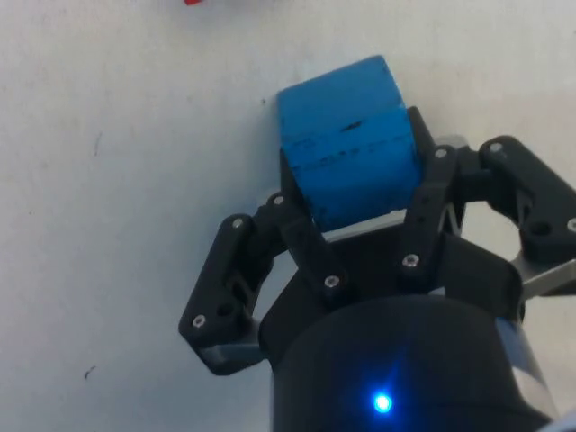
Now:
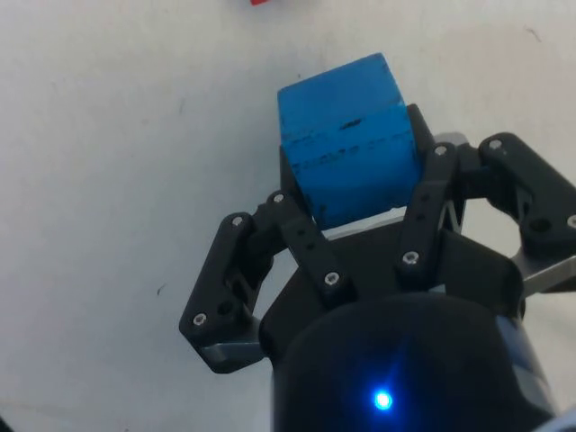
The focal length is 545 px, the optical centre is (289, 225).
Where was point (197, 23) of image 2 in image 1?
[109, 28]
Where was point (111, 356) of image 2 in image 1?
out of view
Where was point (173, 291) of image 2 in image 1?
[105, 372]
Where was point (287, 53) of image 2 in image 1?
[245, 69]
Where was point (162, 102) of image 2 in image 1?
[67, 139]
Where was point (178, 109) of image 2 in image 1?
[92, 148]
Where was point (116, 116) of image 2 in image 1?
[2, 160]
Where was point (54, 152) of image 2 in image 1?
out of view
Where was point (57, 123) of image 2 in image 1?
out of view
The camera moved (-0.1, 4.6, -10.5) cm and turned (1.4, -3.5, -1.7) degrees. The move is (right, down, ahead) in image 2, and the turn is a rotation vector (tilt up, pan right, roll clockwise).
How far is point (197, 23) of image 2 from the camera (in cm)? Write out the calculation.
In image 1: (109, 28)
Lens distortion: small
Corrected for the turn = (109, 28) rotated by (-1.4, 3.5, 1.7) degrees = (152, 42)
Disparity in x = 152 − 197 = -45 px
Pixels from centre = 152 − 289 = -137 px
Depth = (focal length × move right − pixels from centre × move ahead) ÷ disparity = (545 × (-0.1) − (-137) × (-10.5)) ÷ (-45) = (-54.5 − 1438.5) ÷ (-45) = -1493 ÷ (-45) = 33.2 cm
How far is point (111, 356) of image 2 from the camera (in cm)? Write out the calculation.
In image 1: out of view, so can't triangulate
Estimated depth ≈ 52.4 cm
